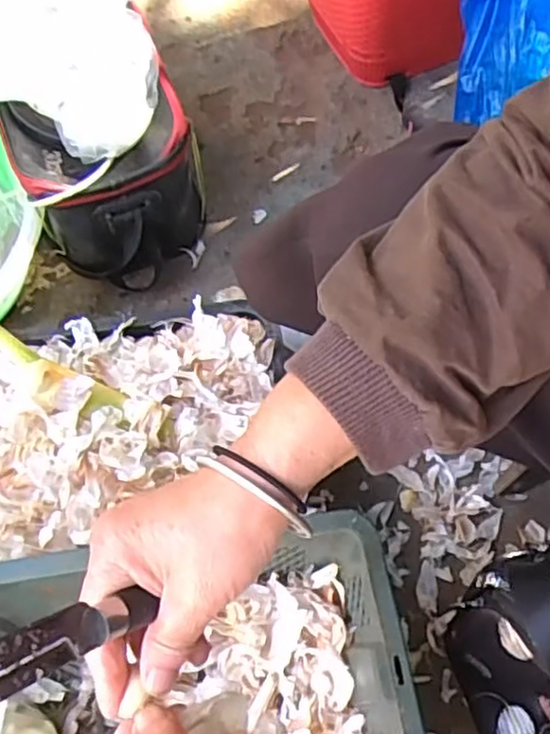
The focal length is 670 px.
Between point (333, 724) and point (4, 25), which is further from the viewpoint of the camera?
point (4, 25)

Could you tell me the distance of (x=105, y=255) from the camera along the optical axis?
83.6 cm

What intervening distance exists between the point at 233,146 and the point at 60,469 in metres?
0.57

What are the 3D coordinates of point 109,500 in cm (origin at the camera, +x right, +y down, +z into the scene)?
(-14.2, 11.4, 57.4)

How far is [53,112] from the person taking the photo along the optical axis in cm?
74.2

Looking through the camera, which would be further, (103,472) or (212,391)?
(212,391)

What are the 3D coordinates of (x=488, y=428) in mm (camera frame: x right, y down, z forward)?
(104, 30, 327)

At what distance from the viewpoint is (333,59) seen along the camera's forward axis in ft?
3.37

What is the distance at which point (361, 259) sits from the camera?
1.055 feet

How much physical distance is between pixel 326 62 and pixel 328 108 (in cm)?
8.5

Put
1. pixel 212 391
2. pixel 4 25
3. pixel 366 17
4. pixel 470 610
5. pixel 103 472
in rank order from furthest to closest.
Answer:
pixel 366 17 > pixel 4 25 > pixel 212 391 > pixel 103 472 > pixel 470 610

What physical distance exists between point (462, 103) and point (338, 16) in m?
0.34

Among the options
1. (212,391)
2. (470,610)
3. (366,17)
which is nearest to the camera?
(470,610)

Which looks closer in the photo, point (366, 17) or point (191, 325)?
point (191, 325)

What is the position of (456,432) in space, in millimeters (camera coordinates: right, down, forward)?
(84, 30, 311)

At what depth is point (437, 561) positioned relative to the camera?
728mm

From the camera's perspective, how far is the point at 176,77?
1.03m

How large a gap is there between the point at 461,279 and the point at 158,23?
0.97 metres

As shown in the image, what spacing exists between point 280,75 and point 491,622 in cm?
84.8

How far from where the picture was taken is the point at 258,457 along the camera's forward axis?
0.956 feet

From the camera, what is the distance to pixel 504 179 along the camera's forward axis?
0.29m

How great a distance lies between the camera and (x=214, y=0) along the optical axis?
1106 millimetres

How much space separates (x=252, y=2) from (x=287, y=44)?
0.372ft
